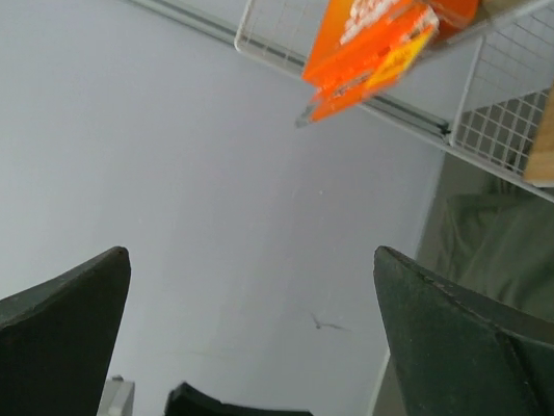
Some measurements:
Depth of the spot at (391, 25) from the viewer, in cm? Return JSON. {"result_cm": 15.1}
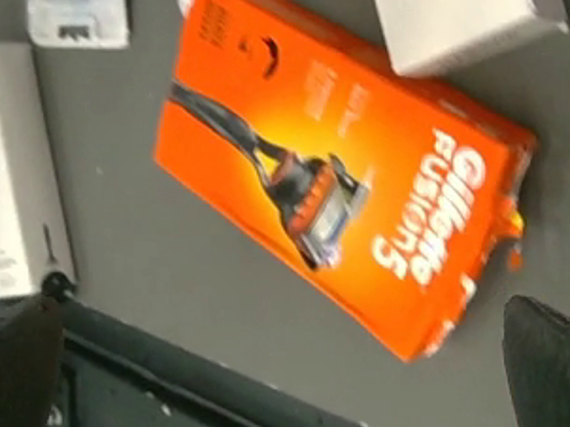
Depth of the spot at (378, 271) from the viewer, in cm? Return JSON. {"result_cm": 30.5}
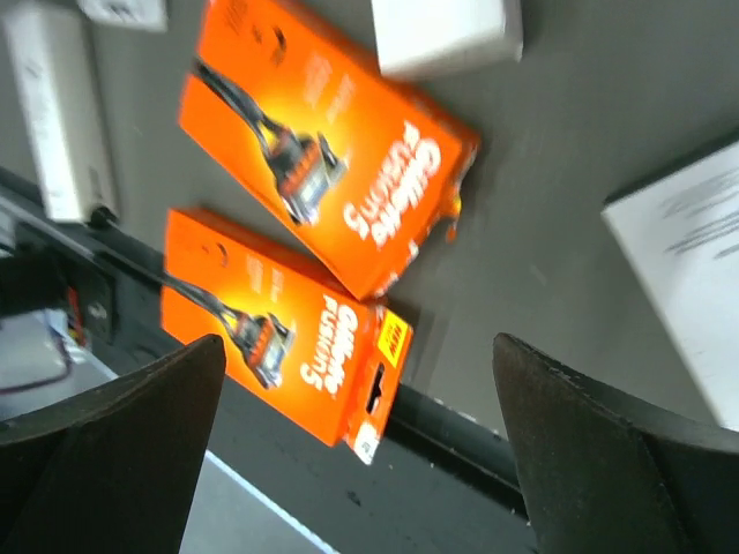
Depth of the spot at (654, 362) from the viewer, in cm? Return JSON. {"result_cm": 19.7}
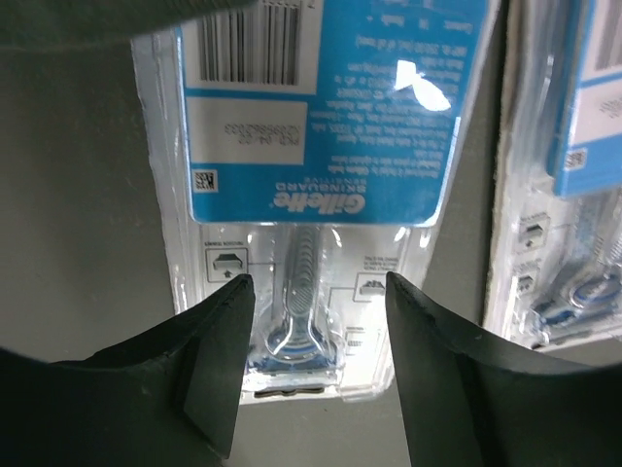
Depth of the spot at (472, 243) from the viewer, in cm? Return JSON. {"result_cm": 16.3}
